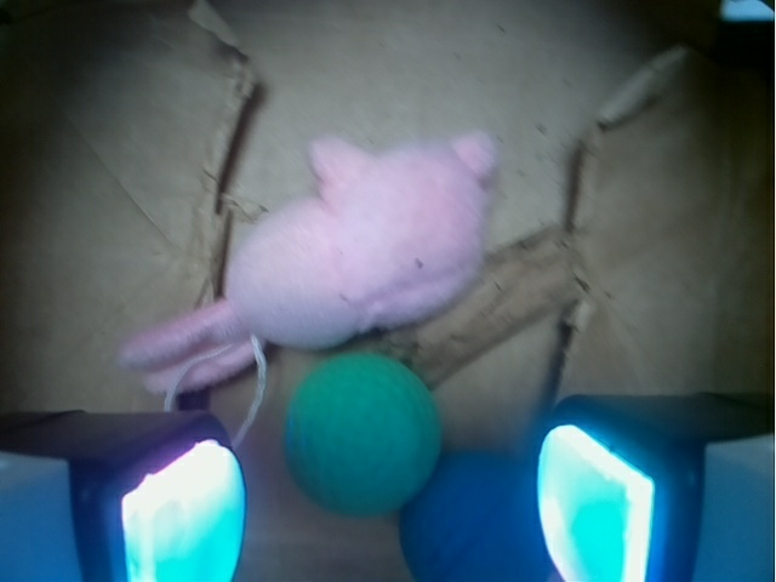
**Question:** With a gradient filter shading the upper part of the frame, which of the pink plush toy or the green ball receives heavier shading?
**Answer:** The pink plush toy.

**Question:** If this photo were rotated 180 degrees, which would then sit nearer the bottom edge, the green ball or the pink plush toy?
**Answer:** The pink plush toy.

